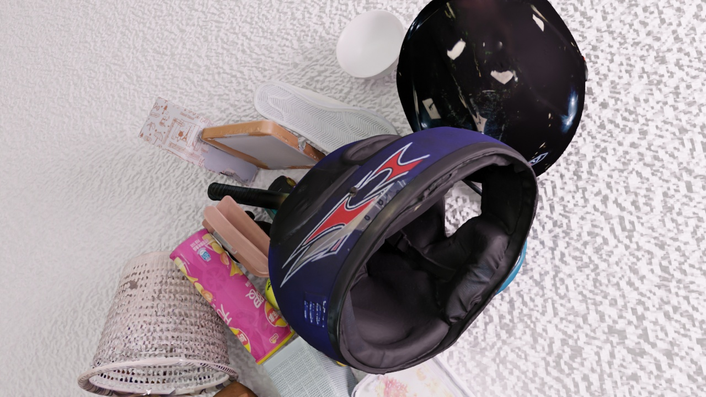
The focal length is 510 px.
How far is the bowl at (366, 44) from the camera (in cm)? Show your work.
Edges: (336, 44), (401, 44)
Real size across the view ≈ 10.7 cm
Size in pixels = 401 − 336 = 65 px
Distance = focal length × real size / size in pixels = 510 × 10.7 / 65 = 84.0 cm
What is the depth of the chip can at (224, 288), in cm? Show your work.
Edges: (186, 238), (278, 349)
Real size across the view ≈ 21.7 cm
Size in pixels = √((278 − 186)² + (349 − 238)²) = 144 px
Distance = focal length × real size / size in pixels = 510 × 21.7 / 144 = 76.9 cm
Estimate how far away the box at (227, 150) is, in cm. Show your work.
Edges: (153, 104), (312, 167)
Real size across the view ≈ 28.2 cm
Size in pixels = √((312 − 153)² + (167 − 104)²) = 171 px
Distance = focal length × real size / size in pixels = 510 × 28.2 / 171 = 84.1 cm
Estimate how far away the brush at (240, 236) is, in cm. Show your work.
Edges: (204, 208), (268, 275)
Real size across the view ≈ 14.2 cm
Size in pixels = √((268 − 204)² + (275 − 208)²) = 93 px
Distance = focal length × real size / size in pixels = 510 × 14.2 / 93 = 77.9 cm
